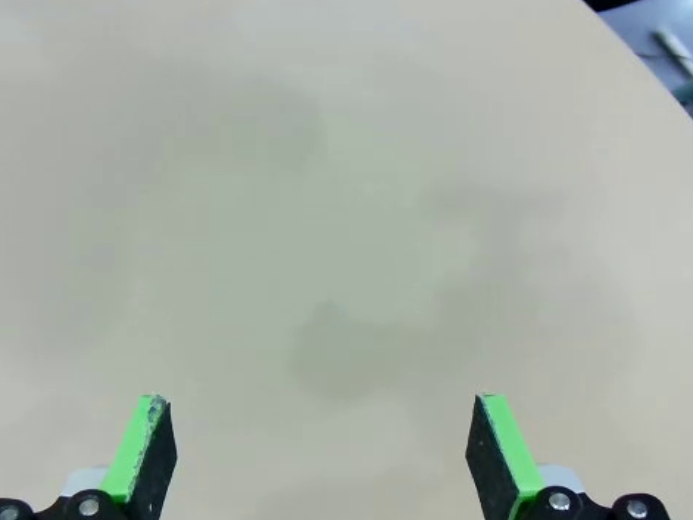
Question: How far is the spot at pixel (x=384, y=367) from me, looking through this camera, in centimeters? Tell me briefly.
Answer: The distance from the camera to the spot at pixel (x=384, y=367) is 29.7 cm.

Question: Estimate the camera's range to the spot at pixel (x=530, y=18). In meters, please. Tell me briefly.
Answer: The spot at pixel (x=530, y=18) has a depth from the camera of 0.337 m.

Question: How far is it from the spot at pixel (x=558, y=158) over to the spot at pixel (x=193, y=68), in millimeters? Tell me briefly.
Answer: From the spot at pixel (x=558, y=158) to the spot at pixel (x=193, y=68) it is 237 mm.

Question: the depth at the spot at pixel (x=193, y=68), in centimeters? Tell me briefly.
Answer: The spot at pixel (x=193, y=68) appears at a camera distance of 28.9 cm.

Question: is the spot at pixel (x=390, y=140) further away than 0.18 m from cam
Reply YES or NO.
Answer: YES

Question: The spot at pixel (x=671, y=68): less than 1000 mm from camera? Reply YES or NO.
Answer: NO

